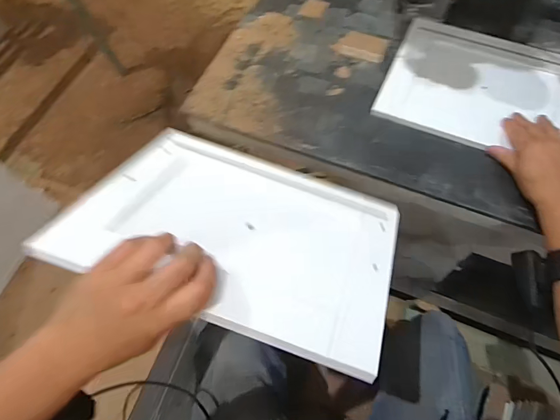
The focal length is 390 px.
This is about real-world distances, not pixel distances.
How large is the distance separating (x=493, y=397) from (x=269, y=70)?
3.078ft

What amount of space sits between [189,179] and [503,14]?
618 millimetres

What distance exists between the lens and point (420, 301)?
1.088 m

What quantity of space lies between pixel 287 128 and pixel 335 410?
2.702 feet

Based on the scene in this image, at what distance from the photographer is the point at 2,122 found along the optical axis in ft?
5.251

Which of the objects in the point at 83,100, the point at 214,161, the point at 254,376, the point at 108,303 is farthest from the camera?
the point at 83,100

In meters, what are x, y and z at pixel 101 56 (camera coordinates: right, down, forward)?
(-0.708, -0.615, 1.626)

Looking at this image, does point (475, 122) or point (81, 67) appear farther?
point (81, 67)

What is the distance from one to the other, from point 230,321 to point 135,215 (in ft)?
0.479

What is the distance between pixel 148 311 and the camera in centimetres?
28.5

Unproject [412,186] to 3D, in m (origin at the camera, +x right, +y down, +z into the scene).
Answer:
(0.185, -0.033, 0.531)

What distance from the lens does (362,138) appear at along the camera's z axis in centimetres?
57.3

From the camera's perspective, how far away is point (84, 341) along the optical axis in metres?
0.298

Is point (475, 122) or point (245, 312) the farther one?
point (475, 122)

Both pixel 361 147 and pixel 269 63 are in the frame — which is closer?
pixel 361 147

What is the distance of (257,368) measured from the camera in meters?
0.716

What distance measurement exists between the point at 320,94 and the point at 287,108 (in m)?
0.059

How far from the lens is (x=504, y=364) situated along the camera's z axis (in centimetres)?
112.2

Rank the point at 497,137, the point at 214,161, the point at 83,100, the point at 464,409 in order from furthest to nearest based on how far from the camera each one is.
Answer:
1. the point at 83,100
2. the point at 464,409
3. the point at 497,137
4. the point at 214,161

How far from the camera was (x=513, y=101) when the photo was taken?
0.557 meters

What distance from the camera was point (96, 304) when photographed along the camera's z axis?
291mm

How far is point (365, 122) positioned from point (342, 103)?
5.5 cm

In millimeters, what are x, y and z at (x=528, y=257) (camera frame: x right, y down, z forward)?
(306, 59, 455)
